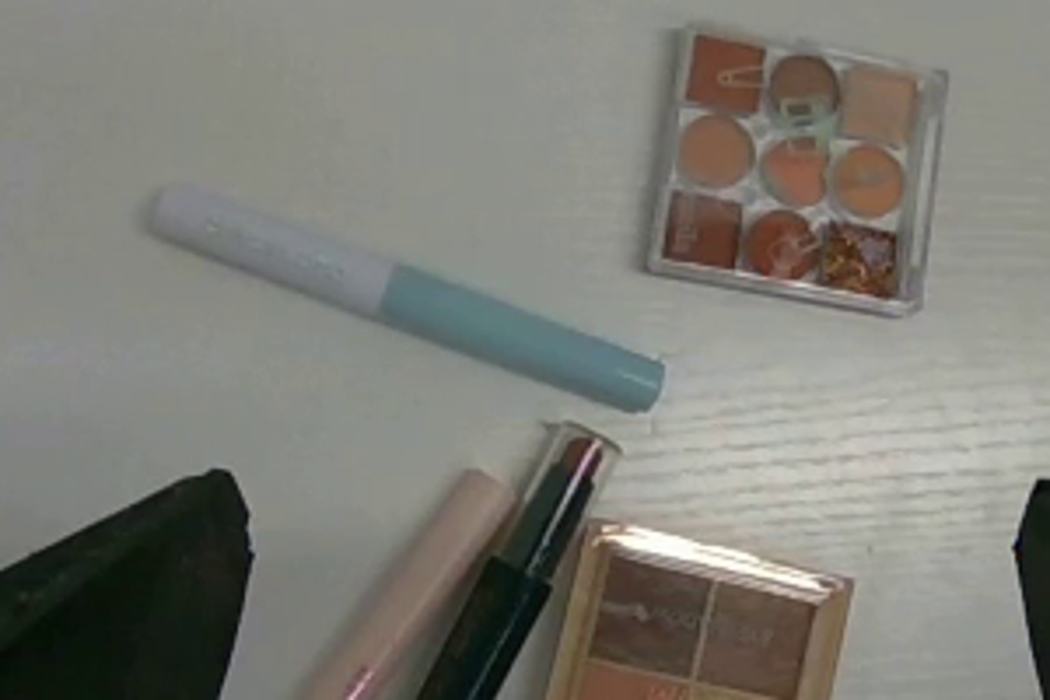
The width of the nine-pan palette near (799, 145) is 7.1 centimeters.
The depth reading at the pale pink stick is 32.1 centimeters.
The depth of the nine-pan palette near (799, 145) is 35.1 centimeters.
